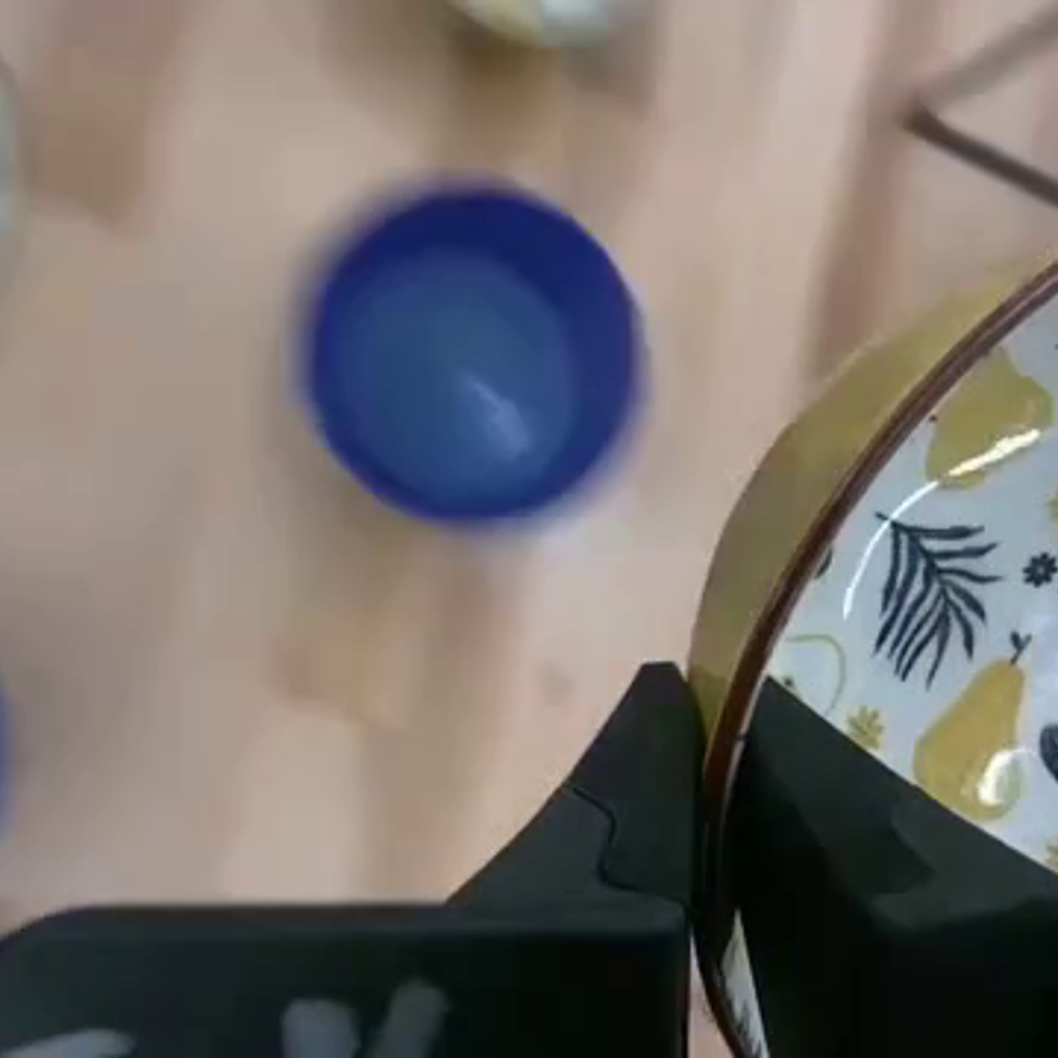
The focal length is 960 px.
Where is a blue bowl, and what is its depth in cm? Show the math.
Location: (474, 321)
Opposite edges: (353, 237), (588, 472)
Apparent size = √((588 - 353)² + (472 - 237)²) = 332 px
Actual size ≈ 11.3 cm
Distance = focal length × actual size / apparent size = 960 × 11.3 / 332 = 32.7 cm
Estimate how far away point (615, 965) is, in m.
0.036
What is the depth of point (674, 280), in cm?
39.0
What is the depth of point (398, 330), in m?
0.348
